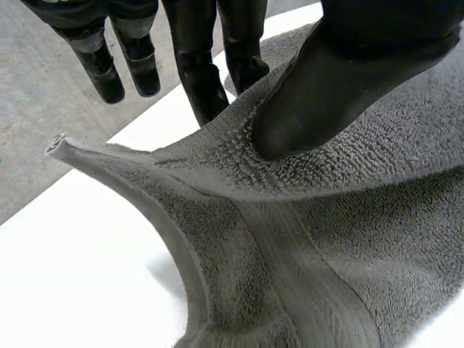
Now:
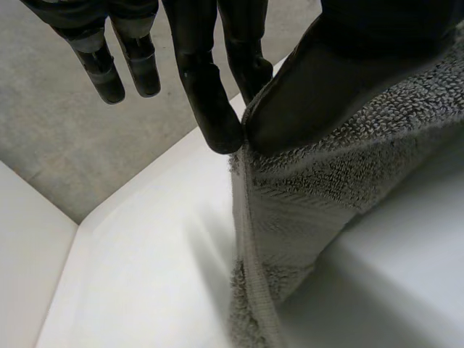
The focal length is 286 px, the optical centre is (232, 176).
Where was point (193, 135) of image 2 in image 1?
[35, 207]
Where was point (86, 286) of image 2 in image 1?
out of view
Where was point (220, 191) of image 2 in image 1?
[47, 289]
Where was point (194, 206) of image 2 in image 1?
[16, 311]
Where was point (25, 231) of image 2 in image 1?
out of view
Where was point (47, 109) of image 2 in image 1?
out of view
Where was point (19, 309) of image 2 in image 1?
out of view
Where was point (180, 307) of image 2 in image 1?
out of view
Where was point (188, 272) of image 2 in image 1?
out of view
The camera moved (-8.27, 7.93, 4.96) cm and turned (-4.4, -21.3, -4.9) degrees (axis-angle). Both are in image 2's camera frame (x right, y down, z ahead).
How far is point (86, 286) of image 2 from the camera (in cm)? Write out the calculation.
Same point in image 1: out of view, so can't triangulate
Depth ≈ 38.5 cm
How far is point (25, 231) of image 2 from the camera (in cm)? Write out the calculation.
Same point in image 1: out of view, so can't triangulate
Depth ≈ 47.9 cm
